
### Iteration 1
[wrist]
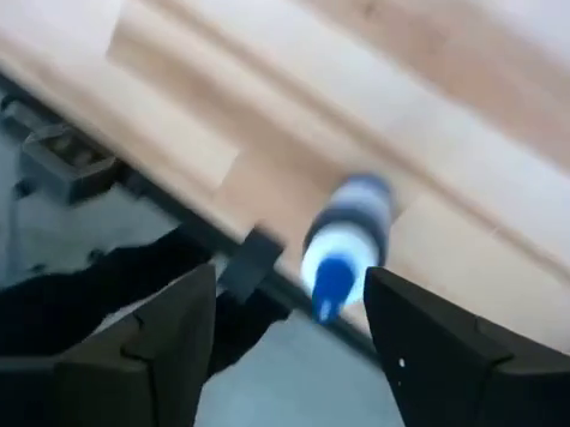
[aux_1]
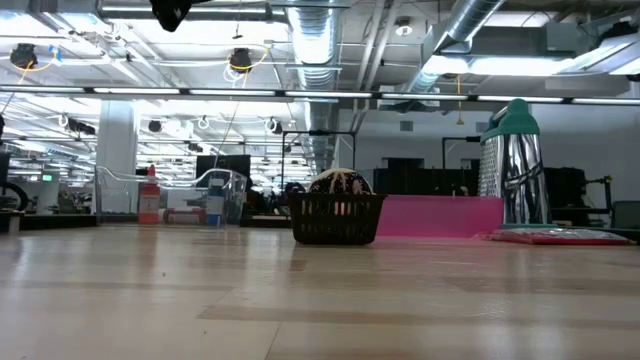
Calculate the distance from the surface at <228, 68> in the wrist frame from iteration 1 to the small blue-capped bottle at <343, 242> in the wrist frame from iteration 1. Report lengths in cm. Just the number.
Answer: 13.9
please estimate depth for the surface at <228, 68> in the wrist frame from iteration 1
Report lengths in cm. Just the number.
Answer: 23.2

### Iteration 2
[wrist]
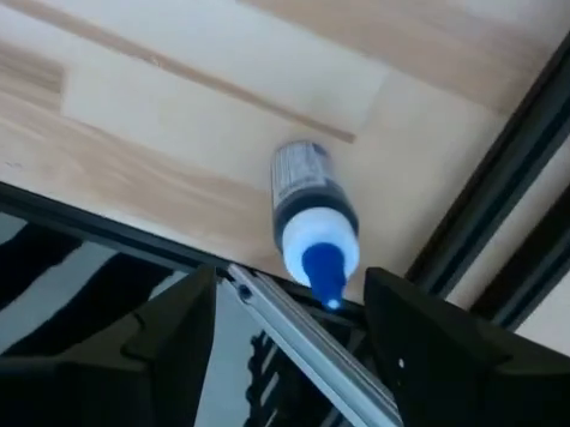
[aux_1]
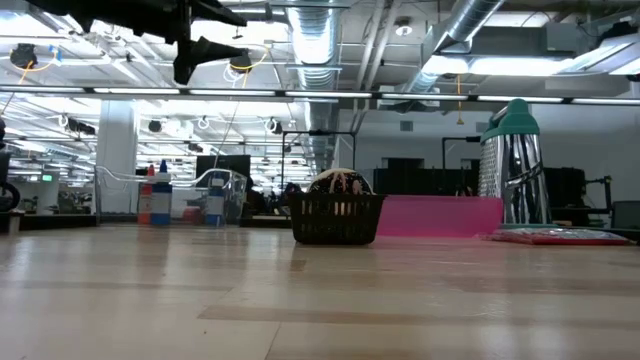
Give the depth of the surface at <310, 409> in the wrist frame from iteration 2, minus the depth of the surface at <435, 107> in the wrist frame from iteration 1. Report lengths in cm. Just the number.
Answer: 11.6
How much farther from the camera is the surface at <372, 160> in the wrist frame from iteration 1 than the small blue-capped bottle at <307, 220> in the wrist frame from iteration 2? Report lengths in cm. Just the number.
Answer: 7.5
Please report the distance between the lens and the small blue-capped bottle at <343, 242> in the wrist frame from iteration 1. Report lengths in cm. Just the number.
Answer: 15.1
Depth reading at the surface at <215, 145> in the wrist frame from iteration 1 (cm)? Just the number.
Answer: 25.1
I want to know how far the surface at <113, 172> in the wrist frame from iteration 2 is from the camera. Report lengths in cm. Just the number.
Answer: 23.0
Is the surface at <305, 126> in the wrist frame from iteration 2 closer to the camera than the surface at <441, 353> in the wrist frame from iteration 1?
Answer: No.
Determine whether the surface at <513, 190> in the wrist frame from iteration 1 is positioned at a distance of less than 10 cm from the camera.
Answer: No.
